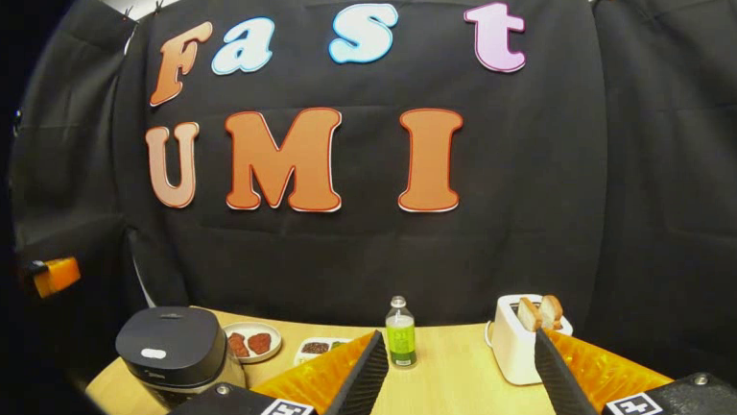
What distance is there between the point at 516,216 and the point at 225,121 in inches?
36.87

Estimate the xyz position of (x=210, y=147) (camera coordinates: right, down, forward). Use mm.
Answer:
(-520, -202, 871)

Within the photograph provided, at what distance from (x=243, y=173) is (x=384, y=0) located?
721mm

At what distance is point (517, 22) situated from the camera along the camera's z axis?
0.699 metres

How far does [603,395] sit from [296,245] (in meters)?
0.879

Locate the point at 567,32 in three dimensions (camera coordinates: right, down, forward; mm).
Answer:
(592, -659, 678)

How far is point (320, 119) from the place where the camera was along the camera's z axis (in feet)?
2.679

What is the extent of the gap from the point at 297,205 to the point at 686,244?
3.462 ft

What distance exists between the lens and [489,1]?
2.309 ft

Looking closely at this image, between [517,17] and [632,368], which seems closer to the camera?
[632,368]

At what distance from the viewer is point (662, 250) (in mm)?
508

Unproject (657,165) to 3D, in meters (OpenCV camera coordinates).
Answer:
(0.740, -0.125, 0.525)

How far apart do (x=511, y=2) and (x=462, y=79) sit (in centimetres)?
38.3

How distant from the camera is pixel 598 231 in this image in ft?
2.492

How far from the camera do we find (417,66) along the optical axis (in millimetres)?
769

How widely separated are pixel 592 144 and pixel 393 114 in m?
0.614

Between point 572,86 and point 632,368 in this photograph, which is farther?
point 572,86

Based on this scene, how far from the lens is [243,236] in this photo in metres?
0.905

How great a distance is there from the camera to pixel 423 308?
2.879 ft

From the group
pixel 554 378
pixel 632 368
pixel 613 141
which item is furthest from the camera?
pixel 613 141

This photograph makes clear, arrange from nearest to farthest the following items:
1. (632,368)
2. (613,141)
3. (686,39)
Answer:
(632,368) < (686,39) < (613,141)

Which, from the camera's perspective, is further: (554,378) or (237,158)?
(237,158)

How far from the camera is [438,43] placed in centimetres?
75.1
